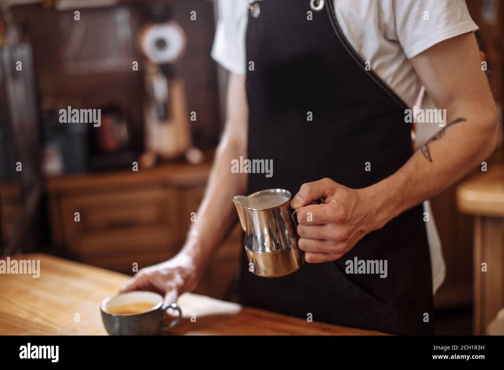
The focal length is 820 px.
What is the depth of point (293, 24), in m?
1.21
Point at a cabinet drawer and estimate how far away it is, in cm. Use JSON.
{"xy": [119, 211], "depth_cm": 210.6}
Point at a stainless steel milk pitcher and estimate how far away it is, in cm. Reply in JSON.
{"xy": [270, 232], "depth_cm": 107.1}
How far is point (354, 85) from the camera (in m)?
1.19
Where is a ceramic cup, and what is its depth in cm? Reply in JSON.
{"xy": [137, 318], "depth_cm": 112.5}
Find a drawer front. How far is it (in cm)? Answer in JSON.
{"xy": [122, 228], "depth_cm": 211.9}
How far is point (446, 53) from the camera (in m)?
1.14
